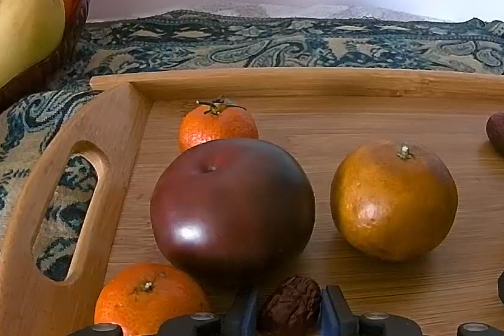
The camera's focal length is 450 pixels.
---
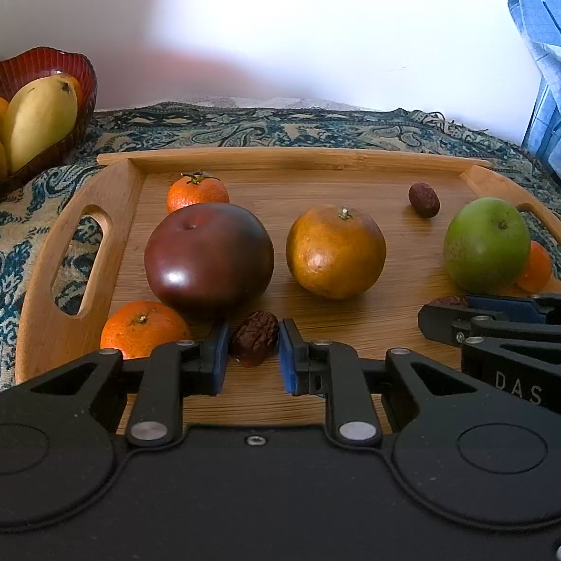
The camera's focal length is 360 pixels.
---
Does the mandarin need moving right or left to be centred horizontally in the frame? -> Right
